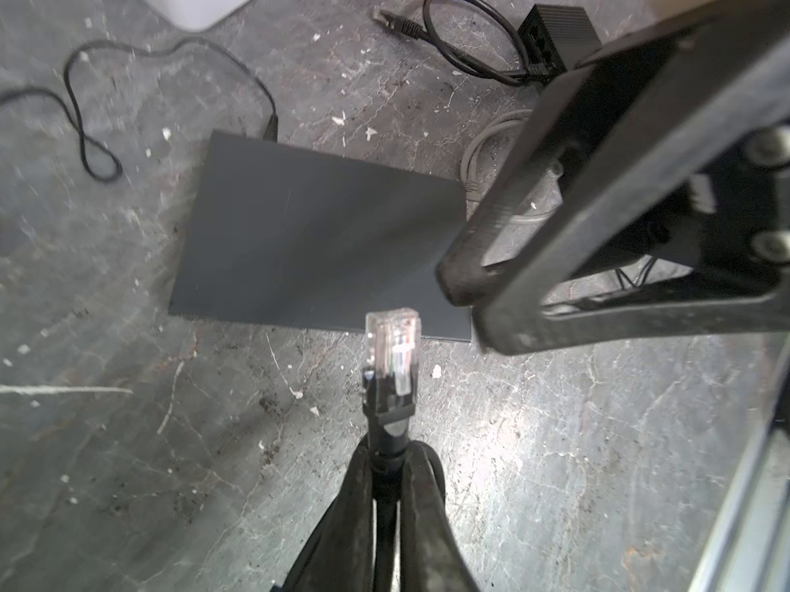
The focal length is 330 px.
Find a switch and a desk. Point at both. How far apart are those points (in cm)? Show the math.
Switch: at (316, 236), depth ≈ 18.7 cm
Desk: at (69, 462), depth ≈ 15.0 cm
Gap in the image plane ≈ 14.4 cm
Depth gap = 18.7 − 15.0 = 3.7 cm
Straight-line distance = √(gap in the image plane² + depth gap²) = √(14.4² + 3.7²) = 14.9 cm
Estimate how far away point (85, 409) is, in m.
0.157
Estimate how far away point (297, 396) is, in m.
0.183
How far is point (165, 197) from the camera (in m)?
0.196
